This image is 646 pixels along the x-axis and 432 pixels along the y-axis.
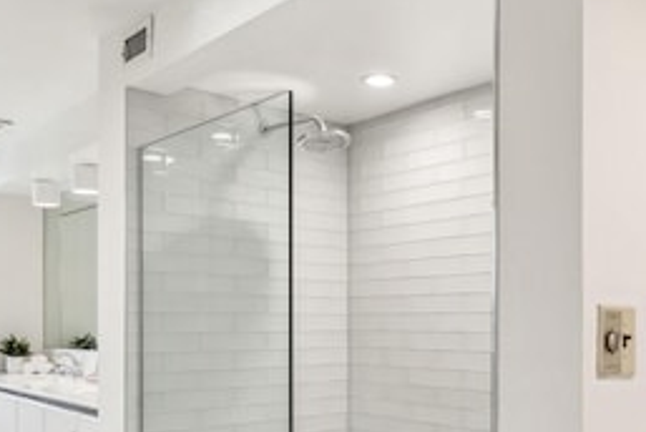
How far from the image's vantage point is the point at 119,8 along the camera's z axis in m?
2.82

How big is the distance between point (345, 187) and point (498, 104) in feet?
6.68

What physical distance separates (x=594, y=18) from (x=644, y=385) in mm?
715

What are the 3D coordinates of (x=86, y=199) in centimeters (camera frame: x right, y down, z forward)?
(-151, -8, 519)

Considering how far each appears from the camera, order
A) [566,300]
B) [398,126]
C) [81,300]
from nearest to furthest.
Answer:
[566,300] → [398,126] → [81,300]

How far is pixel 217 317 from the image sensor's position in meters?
2.73

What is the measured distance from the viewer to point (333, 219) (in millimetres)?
3523

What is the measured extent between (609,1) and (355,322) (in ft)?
7.29

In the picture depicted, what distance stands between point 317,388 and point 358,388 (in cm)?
18

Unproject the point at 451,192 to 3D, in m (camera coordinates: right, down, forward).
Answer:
(0.51, -0.09, 2.99)

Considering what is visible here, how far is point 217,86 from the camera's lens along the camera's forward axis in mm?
2926

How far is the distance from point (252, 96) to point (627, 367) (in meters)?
2.01

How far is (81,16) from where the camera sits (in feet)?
9.58

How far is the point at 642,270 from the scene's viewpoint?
1.45 m

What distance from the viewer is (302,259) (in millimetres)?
3377

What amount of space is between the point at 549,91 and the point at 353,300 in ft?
7.05

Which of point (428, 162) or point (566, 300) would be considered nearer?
point (566, 300)

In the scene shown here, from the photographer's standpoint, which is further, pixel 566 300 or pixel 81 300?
pixel 81 300

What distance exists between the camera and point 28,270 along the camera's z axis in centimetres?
552

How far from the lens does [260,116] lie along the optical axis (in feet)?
8.47

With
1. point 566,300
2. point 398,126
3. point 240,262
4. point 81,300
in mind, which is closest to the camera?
point 566,300

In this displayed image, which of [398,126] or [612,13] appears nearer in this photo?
[612,13]

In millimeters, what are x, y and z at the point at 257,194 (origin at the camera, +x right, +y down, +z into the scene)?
(-212, -62, 2657)
